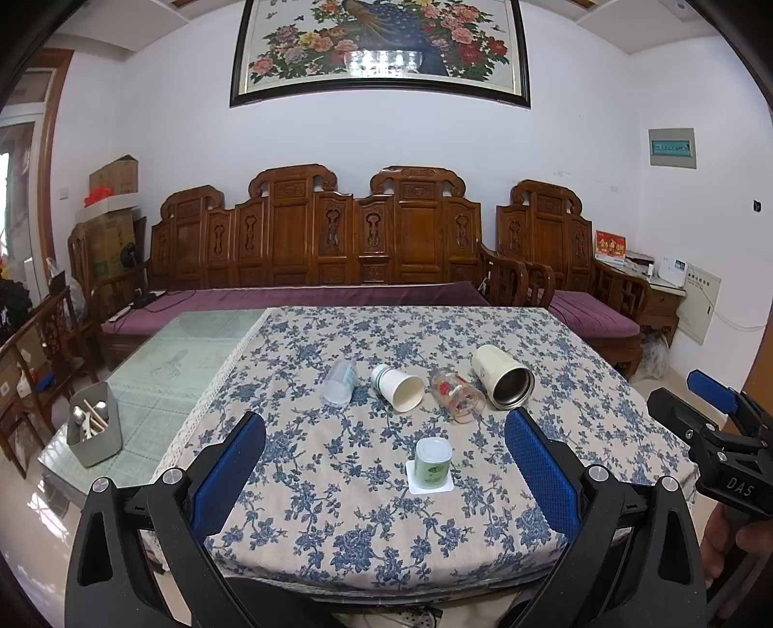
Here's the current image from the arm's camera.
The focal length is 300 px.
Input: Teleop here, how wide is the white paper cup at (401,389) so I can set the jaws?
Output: 6 centimetres.
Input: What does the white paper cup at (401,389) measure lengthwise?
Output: 10 centimetres.
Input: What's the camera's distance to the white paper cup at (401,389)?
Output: 50 centimetres.
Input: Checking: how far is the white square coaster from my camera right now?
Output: 37 centimetres.
